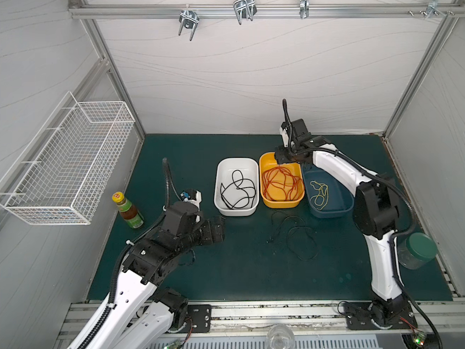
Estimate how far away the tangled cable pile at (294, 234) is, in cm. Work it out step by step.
Endpoints: (272, 223), (316, 246)
Real size ≈ 17.2 cm
Size in the image = √((316 − 272)² + (246 − 223)²) = 50 px
Focal length ≈ 260 px
Distance = focal length × real size / size in the image = 260 × 17.2 / 50 = 89.4 cm
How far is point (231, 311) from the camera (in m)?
0.766
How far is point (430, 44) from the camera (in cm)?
93.2
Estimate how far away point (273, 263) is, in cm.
86.2
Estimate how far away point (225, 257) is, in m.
0.866
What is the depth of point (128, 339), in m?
0.534
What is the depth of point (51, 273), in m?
0.693
